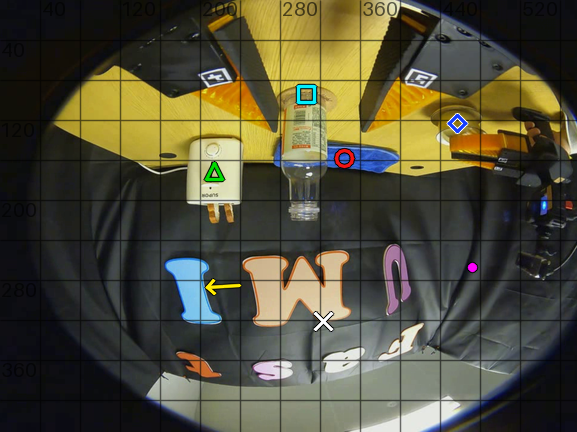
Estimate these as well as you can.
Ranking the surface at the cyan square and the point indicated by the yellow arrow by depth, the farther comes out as the point indicated by the yellow arrow.
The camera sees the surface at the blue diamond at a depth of 6.4 in.
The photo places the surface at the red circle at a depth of 18.3 in.
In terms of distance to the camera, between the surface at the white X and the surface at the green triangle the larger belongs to the surface at the white X.
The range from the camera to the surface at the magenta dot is 26.8 in.
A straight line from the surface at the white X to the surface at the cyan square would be 31.8 in long.
